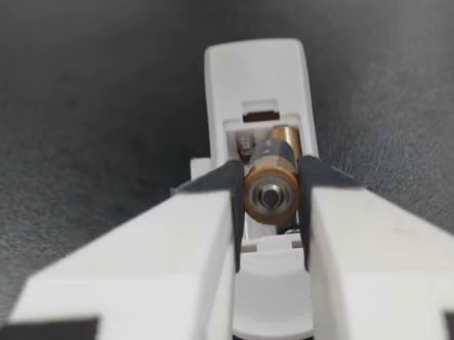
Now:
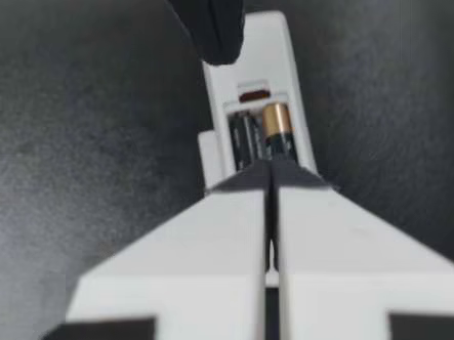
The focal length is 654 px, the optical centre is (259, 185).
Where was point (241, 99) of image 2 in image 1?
[245, 119]
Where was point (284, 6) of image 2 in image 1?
[302, 38]
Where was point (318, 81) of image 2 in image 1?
[334, 118]
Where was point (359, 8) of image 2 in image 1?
[385, 50]
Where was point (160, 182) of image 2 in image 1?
[138, 209]
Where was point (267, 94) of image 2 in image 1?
[276, 116]
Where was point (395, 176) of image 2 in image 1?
hidden
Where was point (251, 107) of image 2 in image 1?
[256, 127]
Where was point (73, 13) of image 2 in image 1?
[70, 27]
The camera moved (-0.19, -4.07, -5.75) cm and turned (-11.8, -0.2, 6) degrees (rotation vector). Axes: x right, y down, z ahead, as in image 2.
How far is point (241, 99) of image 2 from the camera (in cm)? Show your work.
Same point in image 1: (245, 119)
Lens distortion: small
Without the rotation = (245, 119) rotated by (11.8, 0.2, -6) degrees = (232, -20)
Disparity in y = -20 - 99 = -119 px
Pixels from centre = -20 - 185 = -205 px
Depth = (focal length · move down - pixels from centre · move ahead) / disparity = (654 · (-4.07) - (-205) · (-5.75)) / (-119) = (-2661.78 - 1178.75) / (-119) = -3840.53 / (-119) = 32.3 cm
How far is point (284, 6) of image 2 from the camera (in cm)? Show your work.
Same point in image 1: (302, 38)
Lens distortion: small
Without the rotation = (302, 38) rotated by (11.8, 0.2, -6) degrees = (283, -117)
Disparity in y = -117 - 6 = -123 px
Pixels from centre = -117 - 185 = -302 px
Depth = (focal length · move down - pixels from centre · move ahead) / disparity = (654 · (-4.07) - (-302) · (-5.75)) / (-123) = (-2661.78 - 1736.5) / (-123) = -4398.28 / (-123) = 35.8 cm
